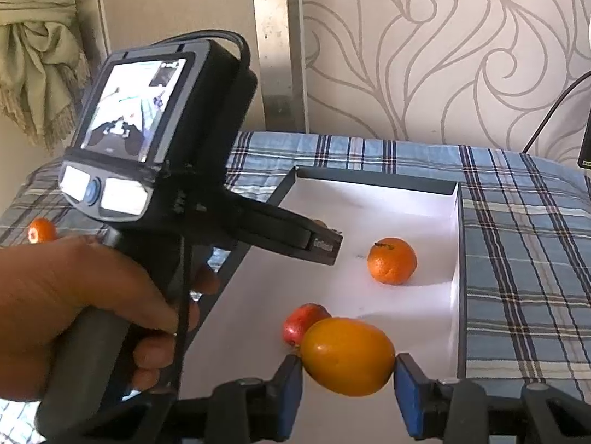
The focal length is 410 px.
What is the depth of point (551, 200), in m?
0.425
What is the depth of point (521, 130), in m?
0.607
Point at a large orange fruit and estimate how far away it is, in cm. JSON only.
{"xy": [347, 356], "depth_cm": 13.4}
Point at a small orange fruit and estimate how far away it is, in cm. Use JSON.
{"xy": [41, 230], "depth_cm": 36.5}
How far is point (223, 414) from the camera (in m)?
0.078
